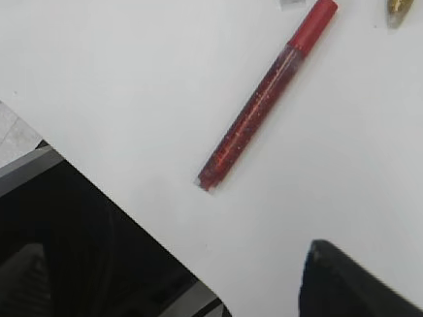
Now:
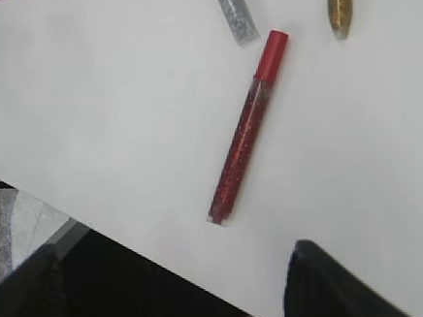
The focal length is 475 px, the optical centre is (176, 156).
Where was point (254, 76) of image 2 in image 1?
[288, 42]
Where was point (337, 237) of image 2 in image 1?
[326, 234]
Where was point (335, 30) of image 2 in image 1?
[390, 14]
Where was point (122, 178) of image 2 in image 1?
[114, 115]
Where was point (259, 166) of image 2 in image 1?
[266, 140]
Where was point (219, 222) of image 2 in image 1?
[207, 188]
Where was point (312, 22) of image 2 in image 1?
[367, 0]
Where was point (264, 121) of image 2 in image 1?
[284, 93]
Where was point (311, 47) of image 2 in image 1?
[358, 27]
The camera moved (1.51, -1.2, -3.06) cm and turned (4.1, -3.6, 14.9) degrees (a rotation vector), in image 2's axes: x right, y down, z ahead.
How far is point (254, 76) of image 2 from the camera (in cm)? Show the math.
Match in image 1: (288, 42)
Lens distortion: small
Without the rotation = (288, 42) rotated by (-4.1, 3.6, -14.9) degrees = (289, 47)
Disparity in x = 289 − 254 = 35 px
Pixels from centre = 289 − 176 = 113 px
Depth = (focal length × move right − pixels from centre × move ahead) ÷ disparity = (475 × 1.51 − 113 × (-3.06)) ÷ 35 = (717.25 − (-345.78)) ÷ 35 = 1063.03 ÷ 35 = 30.4 cm
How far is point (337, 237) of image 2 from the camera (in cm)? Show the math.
Match in image 1: (326, 234)
Lens distortion: small
Without the rotation = (326, 234) rotated by (-4.1, 3.6, -14.9) degrees = (381, 224)
Disparity in x = 381 − 337 = 44 px
Pixels from centre = 381 − 176 = 205 px
Depth = (focal length × move right − pixels from centre × move ahead) ÷ disparity = (475 × 1.51 − 205 × (-3.06)) ÷ 44 = (717.25 − (-627.3)) ÷ 44 = 1344.55 ÷ 44 = 30.6 cm
